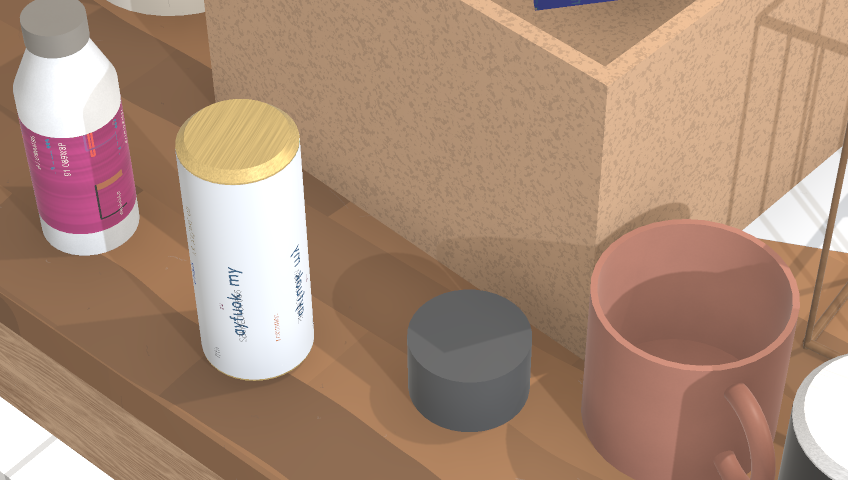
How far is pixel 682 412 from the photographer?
2.656ft

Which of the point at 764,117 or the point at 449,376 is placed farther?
the point at 764,117

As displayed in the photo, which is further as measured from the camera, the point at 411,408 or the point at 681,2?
the point at 681,2

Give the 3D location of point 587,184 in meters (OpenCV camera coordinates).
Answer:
(0.070, -0.024, 0.825)

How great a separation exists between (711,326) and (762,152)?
0.096m

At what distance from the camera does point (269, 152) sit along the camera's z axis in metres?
0.806

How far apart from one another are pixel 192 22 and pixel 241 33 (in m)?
0.122

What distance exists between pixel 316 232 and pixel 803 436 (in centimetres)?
31.5

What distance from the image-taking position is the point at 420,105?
88.5cm

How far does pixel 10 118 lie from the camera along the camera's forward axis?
3.363 ft

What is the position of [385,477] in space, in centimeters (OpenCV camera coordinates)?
(-1.7, 10.6, 85.3)

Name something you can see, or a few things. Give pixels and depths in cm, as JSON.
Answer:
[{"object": "can", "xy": [247, 237], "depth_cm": 82.2}, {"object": "cylinder", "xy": [469, 360], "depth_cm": 85.6}]

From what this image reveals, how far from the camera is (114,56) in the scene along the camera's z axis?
1.061m

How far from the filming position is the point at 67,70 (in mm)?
880

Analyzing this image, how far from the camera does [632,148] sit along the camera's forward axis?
2.704ft

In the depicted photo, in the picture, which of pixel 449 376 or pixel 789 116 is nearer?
pixel 449 376

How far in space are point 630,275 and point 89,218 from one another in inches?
10.51

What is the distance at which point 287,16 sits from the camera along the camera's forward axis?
3.040ft
